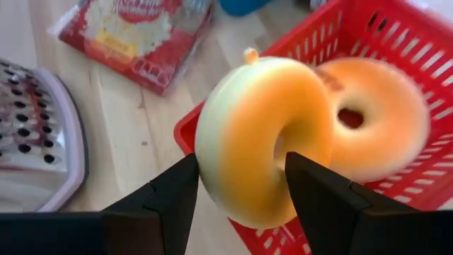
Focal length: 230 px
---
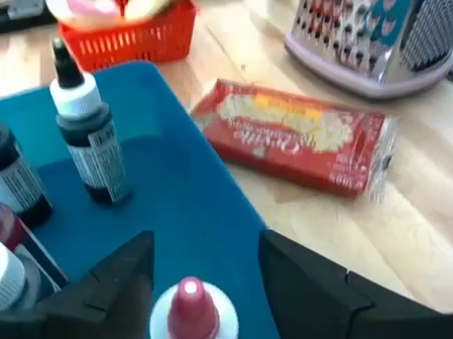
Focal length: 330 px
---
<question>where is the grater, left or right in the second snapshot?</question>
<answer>right</answer>
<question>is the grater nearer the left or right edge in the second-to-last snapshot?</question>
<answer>left</answer>
